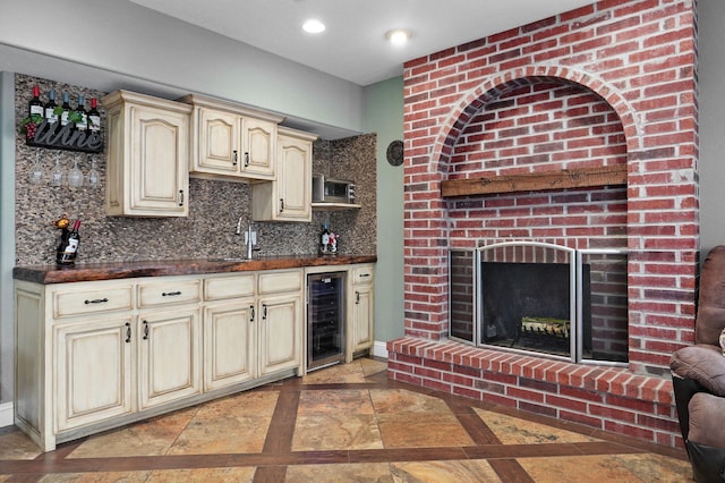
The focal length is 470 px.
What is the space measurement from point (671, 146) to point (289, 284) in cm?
262

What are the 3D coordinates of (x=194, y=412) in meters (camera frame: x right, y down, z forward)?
(-1.05, 1.07, 2.97)

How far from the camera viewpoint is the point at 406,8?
2965 mm

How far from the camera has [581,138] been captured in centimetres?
310

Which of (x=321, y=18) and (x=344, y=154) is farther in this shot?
(x=344, y=154)

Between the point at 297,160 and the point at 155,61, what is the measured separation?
1.43m

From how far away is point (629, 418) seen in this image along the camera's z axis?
2.60m

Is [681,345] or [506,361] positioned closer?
[681,345]

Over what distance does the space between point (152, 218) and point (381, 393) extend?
6.83 feet

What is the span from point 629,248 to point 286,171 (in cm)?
264

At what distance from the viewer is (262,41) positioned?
346 centimetres

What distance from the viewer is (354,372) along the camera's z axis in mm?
3836

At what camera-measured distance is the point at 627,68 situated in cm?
280

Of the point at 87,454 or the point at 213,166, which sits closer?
the point at 87,454

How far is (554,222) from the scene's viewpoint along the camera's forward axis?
3.18m

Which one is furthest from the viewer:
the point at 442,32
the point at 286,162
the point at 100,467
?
the point at 286,162

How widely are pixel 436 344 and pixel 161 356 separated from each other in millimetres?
1912

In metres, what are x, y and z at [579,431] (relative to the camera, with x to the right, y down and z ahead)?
(1.22, 1.07, 2.67)

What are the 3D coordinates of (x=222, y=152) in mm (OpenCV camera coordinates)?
(-1028, -654, 3486)

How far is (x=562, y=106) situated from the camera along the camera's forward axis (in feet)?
10.5

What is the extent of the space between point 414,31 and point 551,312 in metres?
2.14

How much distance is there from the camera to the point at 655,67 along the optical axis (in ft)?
8.87

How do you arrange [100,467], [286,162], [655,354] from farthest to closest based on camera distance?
[286,162] > [655,354] > [100,467]
